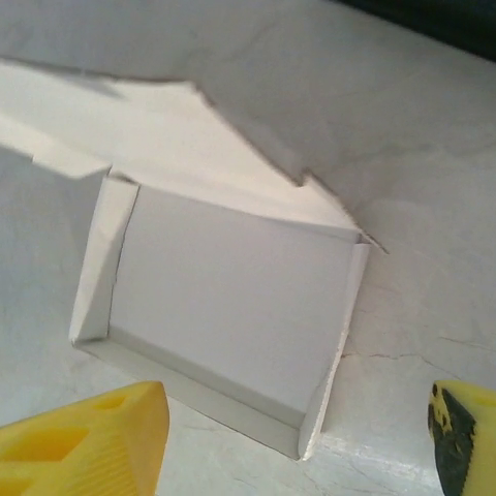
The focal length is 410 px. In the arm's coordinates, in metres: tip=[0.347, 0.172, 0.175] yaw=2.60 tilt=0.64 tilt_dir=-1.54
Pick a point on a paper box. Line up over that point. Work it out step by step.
Paper box: pixel (223, 268)
Going straight down, the gripper lands at: (397, 323)
Offset right in the image: about -0.119 m
Offset up in the image: about 0.036 m
Image right, in the arm's axes = (cos(yaw), sin(yaw)) = (cos(2.60), sin(2.60)) = (-0.857, 0.516)
Image up, in the arm's axes = (-sin(yaw), cos(yaw)) = (-0.516, -0.857)
Move = offset right * image right + offset up * image up = -0.119 * (-0.857, 0.516) + 0.036 * (-0.516, -0.857) = (0.083, -0.092) m
Goal = tip + move = (0.347, 0.172) + (0.083, -0.092) = (0.430, 0.080) m
Distance to move = sqrt(0.083^2 + (-0.092)^2) = 0.124 m
Lined up before the move (within 0.02 m)? 0.124 >= 0.02, so no
